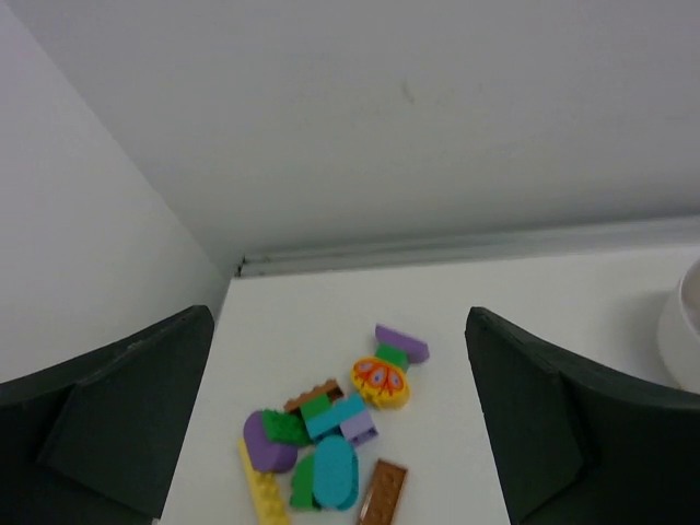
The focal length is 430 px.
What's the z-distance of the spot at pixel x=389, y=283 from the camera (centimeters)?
About 55.9 centimeters
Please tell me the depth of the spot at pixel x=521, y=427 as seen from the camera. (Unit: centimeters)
About 10.2 centimeters
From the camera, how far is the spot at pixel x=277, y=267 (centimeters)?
About 64.3 centimeters
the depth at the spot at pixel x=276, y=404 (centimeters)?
About 48.9 centimeters
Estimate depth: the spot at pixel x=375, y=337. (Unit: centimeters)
About 51.4 centimeters
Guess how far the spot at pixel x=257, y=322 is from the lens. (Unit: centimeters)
About 56.8 centimeters
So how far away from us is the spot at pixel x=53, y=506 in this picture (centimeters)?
About 7.5 centimeters
